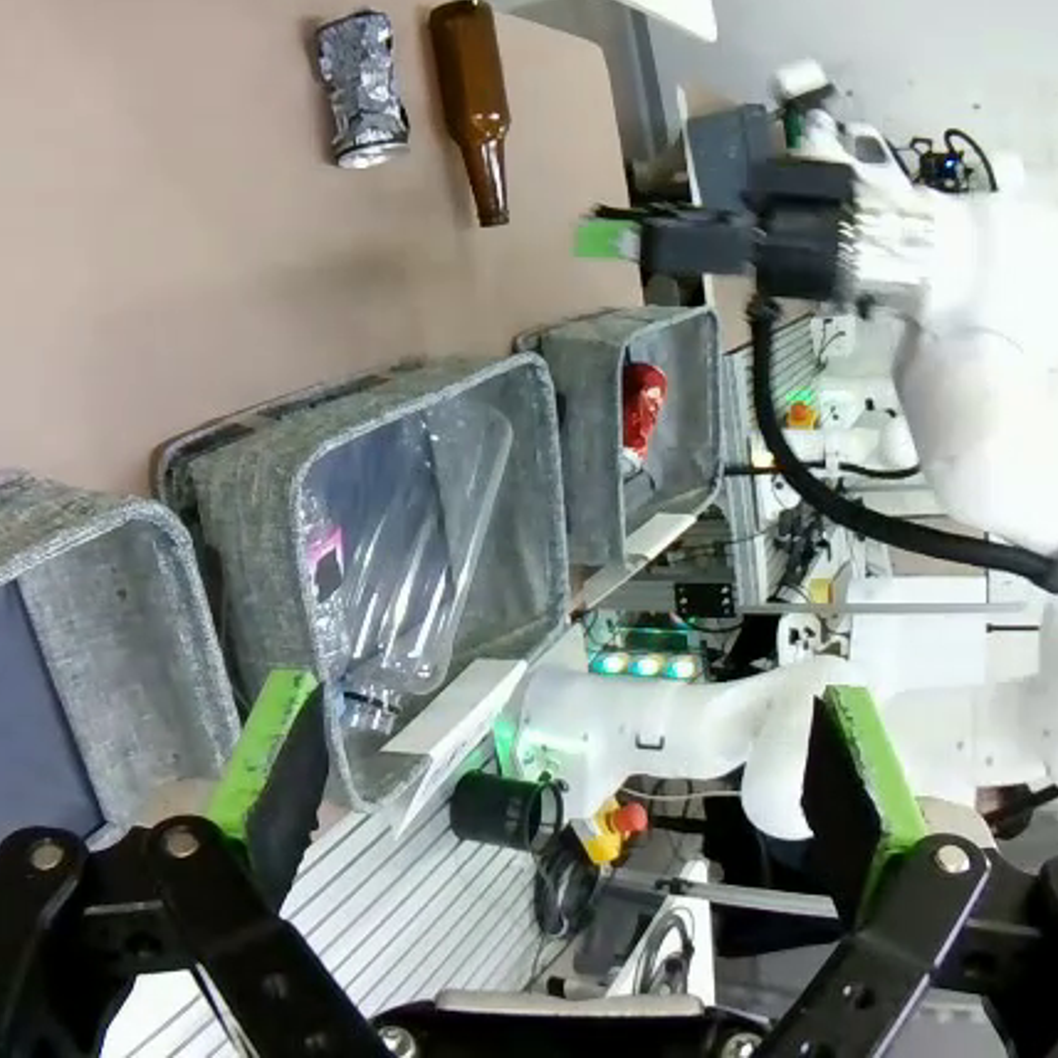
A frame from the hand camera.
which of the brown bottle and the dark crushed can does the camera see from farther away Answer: brown bottle
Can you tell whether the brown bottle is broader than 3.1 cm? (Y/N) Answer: Y
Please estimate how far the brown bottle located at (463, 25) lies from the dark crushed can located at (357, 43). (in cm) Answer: 15.2
